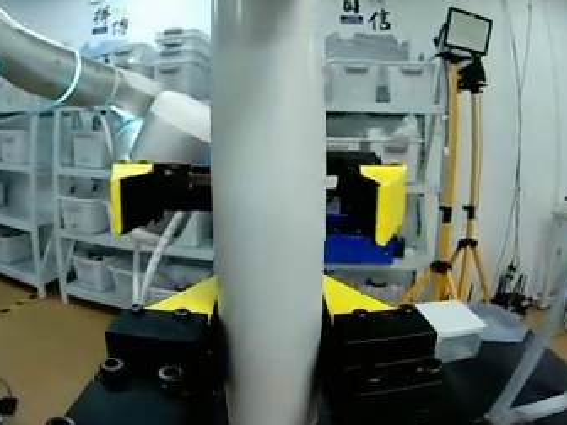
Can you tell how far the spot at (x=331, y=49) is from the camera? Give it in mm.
The spot at (x=331, y=49) sits about 2201 millimeters away.
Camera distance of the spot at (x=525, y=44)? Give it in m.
Roughly 2.066 meters from the viewpoint.
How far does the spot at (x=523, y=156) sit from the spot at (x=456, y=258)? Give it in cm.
Just about 101.9 centimeters.
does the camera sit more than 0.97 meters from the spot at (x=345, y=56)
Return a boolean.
true
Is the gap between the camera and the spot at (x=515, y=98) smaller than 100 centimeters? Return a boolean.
false
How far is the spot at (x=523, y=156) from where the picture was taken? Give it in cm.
Estimated at 220.9 centimeters.
